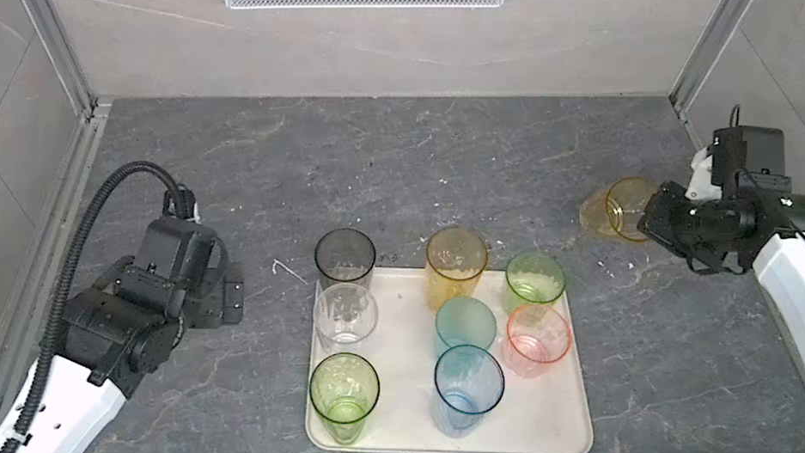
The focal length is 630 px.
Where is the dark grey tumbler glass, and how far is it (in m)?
(340, 256), 0.858 m
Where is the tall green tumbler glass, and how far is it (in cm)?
(344, 396), 84.6 cm
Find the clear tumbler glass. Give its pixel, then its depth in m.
(345, 313), 0.869 m
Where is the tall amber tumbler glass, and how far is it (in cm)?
(457, 254), 85.6 cm
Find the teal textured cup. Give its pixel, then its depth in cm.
(461, 321), 87.8 cm
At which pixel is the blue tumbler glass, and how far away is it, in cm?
(465, 389), 85.7 cm
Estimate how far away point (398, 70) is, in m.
1.224
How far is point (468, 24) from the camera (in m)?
1.141
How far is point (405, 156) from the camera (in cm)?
114.6
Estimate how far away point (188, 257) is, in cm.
56.9
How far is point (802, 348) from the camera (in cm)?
49.7
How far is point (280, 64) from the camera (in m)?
1.219
